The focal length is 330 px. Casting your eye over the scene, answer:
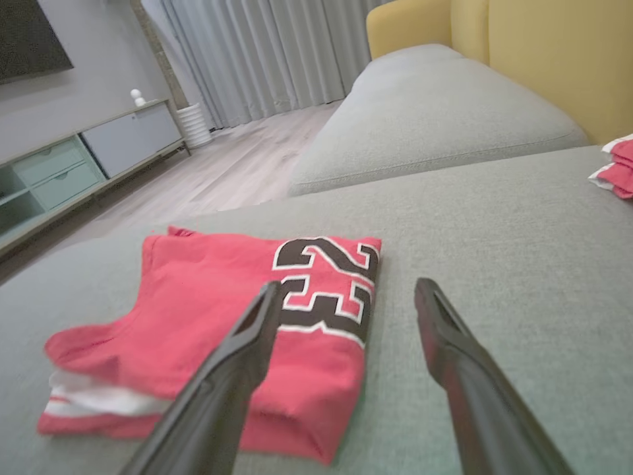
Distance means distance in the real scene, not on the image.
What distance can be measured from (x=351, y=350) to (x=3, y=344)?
14.98 inches

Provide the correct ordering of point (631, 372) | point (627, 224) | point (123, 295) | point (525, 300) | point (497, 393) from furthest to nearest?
point (123, 295) > point (627, 224) > point (525, 300) > point (631, 372) > point (497, 393)

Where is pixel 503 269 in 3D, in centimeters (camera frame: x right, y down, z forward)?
(12.7, 2.1, 20.9)

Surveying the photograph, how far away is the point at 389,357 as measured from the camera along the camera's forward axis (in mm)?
180

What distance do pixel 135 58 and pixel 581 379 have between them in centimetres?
383.1

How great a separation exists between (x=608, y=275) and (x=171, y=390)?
26.3cm

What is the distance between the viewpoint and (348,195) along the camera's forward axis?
400mm

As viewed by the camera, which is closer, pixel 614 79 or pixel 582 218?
pixel 582 218

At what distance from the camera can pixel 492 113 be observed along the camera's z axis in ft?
1.902

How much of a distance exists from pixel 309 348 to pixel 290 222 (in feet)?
0.690

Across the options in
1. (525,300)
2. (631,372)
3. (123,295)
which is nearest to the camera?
(631,372)

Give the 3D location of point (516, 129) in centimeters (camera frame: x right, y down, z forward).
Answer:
(33.1, -17.9, 52.2)

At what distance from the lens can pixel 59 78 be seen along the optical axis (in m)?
2.429

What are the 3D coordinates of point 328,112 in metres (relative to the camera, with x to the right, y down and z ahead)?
(0.112, -1.147, 3.089)

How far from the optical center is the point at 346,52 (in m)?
3.338

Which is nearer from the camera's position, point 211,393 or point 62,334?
point 211,393

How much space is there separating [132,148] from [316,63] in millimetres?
1974

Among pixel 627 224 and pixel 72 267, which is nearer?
pixel 627 224

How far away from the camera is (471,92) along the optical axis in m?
0.731

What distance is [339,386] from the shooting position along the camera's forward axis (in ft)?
0.507

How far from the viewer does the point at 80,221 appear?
88.93 inches

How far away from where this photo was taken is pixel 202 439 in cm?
5.8

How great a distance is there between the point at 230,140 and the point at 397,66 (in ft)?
6.799
